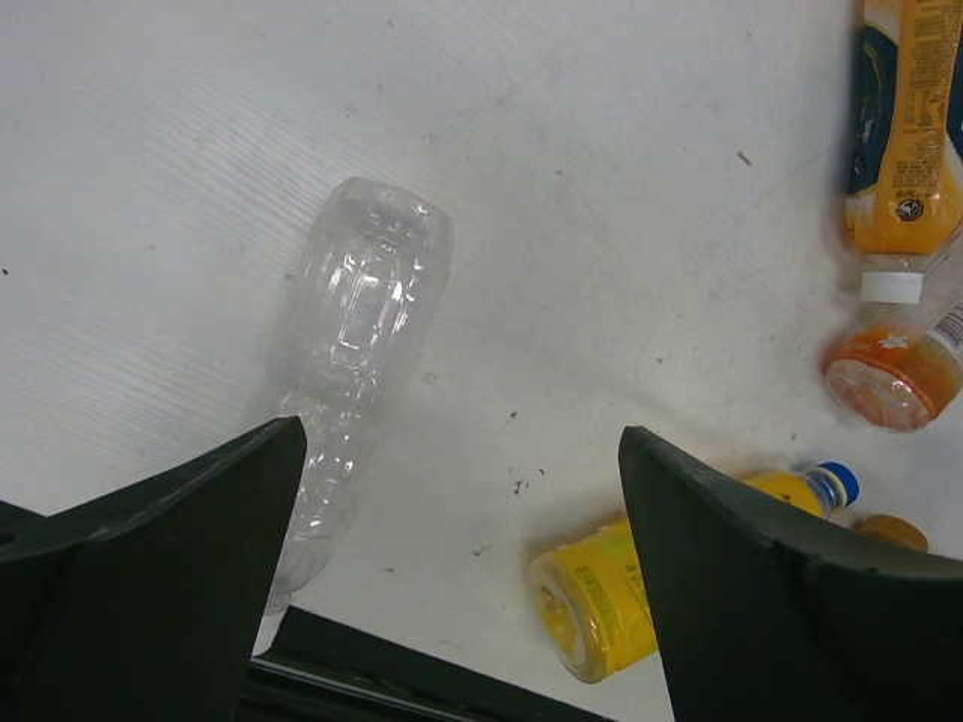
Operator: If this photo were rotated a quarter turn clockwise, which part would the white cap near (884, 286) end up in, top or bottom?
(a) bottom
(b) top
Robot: (a)
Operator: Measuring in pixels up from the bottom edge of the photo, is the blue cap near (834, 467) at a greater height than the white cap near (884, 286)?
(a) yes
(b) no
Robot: (b)
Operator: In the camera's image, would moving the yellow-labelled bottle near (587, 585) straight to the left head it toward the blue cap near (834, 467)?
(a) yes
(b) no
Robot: (b)
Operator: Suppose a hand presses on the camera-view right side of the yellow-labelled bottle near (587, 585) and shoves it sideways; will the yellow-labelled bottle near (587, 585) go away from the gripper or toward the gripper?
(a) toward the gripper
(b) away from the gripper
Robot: (a)
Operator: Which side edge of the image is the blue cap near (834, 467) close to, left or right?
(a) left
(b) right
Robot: (b)
